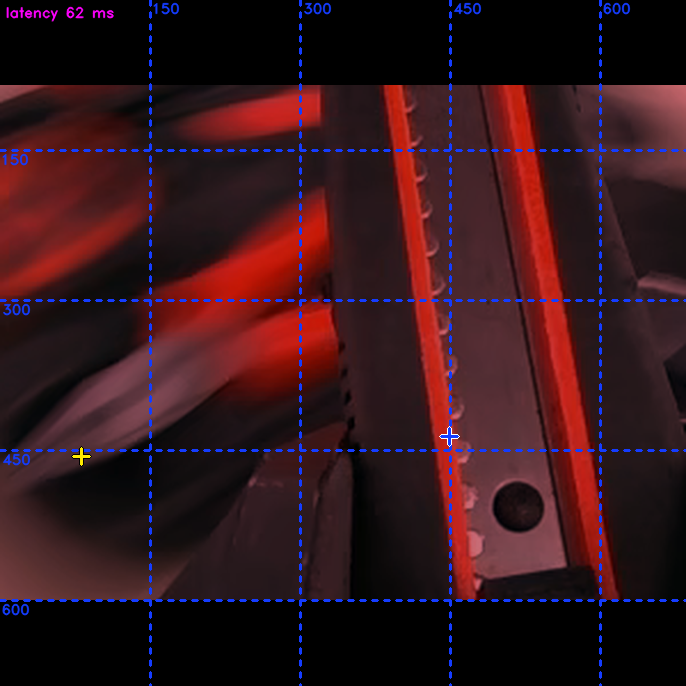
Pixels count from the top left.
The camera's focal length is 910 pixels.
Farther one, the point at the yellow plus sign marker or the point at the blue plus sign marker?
the point at the yellow plus sign marker

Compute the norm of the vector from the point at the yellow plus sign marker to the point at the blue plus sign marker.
about 131 mm

